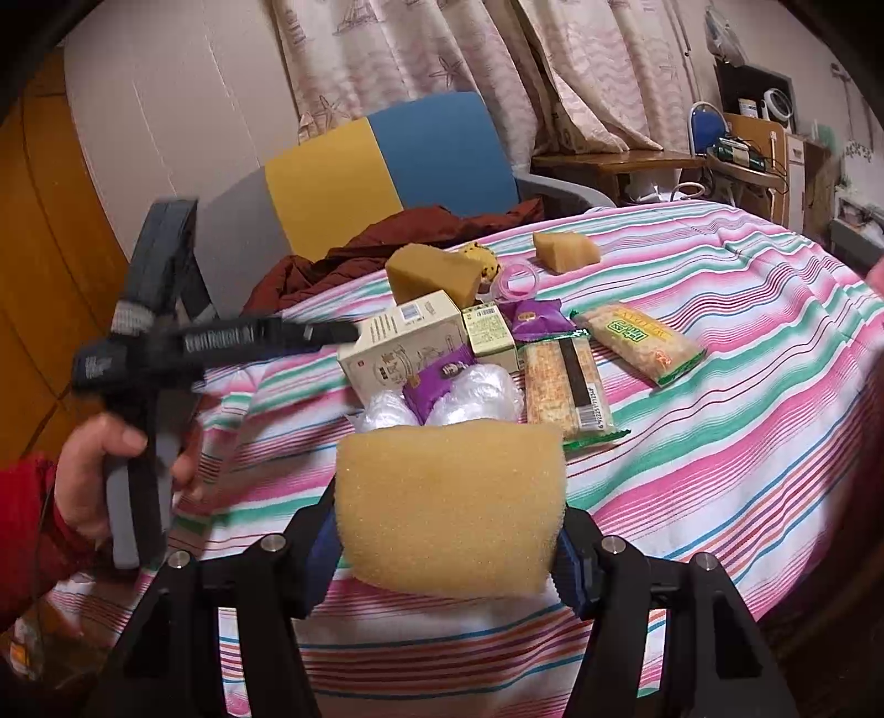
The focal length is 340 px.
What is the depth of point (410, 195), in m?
0.939
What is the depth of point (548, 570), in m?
0.085
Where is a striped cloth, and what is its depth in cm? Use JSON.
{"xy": [719, 431], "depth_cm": 15.4}
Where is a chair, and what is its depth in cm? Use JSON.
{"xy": [387, 172], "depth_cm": 89.9}
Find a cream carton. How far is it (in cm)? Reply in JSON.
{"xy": [409, 346], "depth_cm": 24.0}
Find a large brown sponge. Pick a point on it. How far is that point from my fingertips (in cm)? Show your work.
Where the fingertips would meet: at (442, 480), depth ≈ 12.9 cm
Large brown sponge: at (431, 274), depth ≈ 30.5 cm
Forward = object depth − fingertip depth = 30.5 − 12.9 = 17.6 cm
Right of the fingertips ≈ -0.8 cm
Down from the fingertips ≈ -14.1 cm
Distance = √(forward² + right² + down²) = √(17.6² + (-0.8)² + (-14.1)²) = 22.6 cm
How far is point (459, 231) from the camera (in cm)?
57.6
